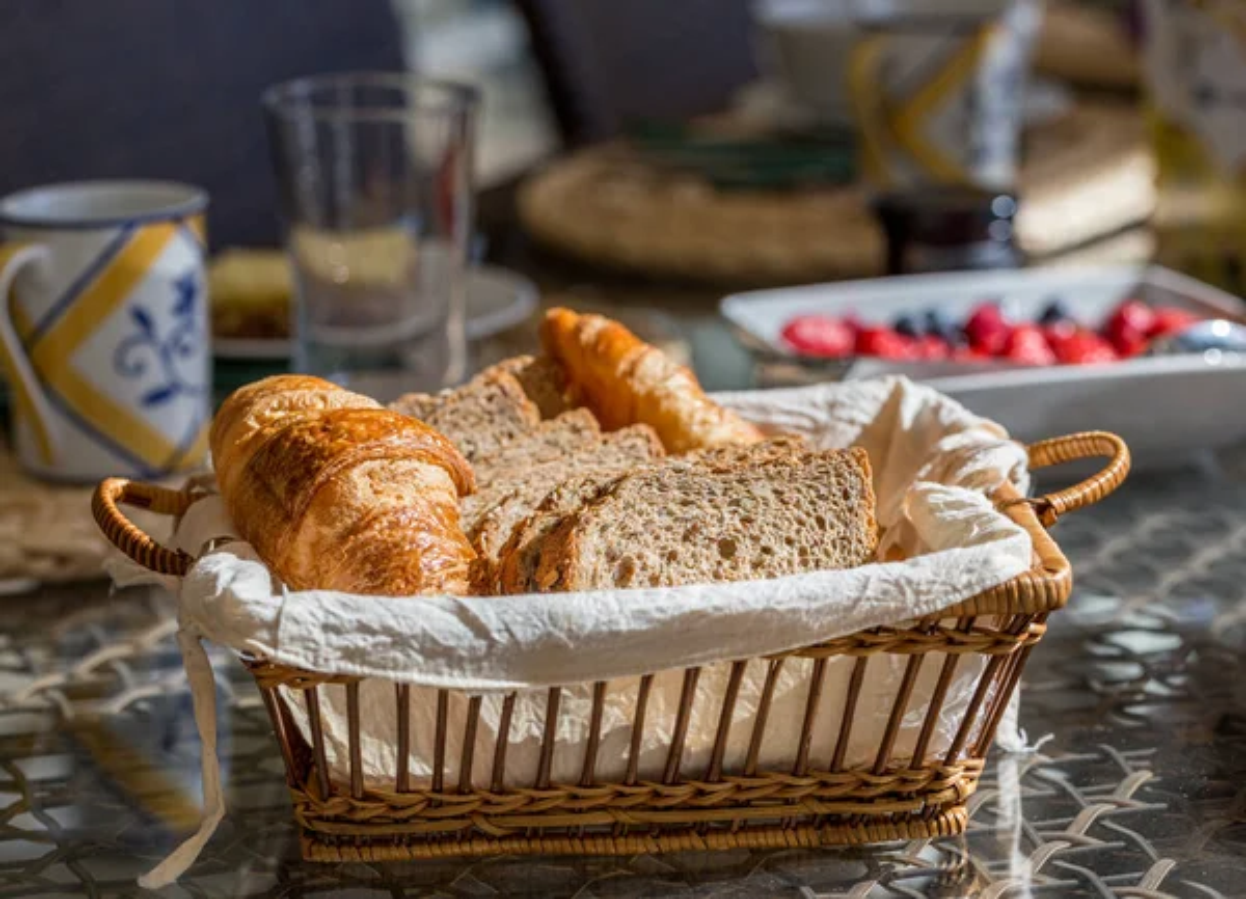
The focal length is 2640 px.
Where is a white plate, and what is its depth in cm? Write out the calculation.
Location: (482, 316)
Edges: (212, 353), (536, 291)
Size in pixels = √((536 - 212)² + (353 - 291)²) = 330 px
Real size ≈ 15.9 cm
Distance from the camera = focal length · real size / size in pixels = 2640 · 15.9 / 330 = 127.2 cm
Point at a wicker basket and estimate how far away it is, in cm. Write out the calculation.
Location: (684, 789)
Edges: (293, 773), (1016, 682)
Size in pixels = √((1016 - 293)² + (773 - 682)²) = 729 px
Real size ≈ 22.6 cm
Distance from the camera = focal length · real size / size in pixels = 2640 · 22.6 / 729 = 81.8 cm
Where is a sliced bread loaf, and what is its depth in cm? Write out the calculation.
Location: (717, 524)
Edges: (543, 549), (871, 499)
Size in pixels = √((871 - 543)² + (549 - 499)²) = 332 px
Real size ≈ 10.6 cm
Distance from the camera = focal length · real size / size in pixels = 2640 · 10.6 / 332 = 84.3 cm
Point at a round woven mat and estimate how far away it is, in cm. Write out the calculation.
Location: (831, 219)
Edges: (532, 231), (1149, 181)
Size in pixels = √((1149 - 532)² + (231 - 181)²) = 619 px
Real size ≈ 34.2 cm
Distance from the camera = focal length · real size / size in pixels = 2640 · 34.2 / 619 = 145.9 cm
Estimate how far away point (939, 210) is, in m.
1.289
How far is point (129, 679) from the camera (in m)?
0.944
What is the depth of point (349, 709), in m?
0.789
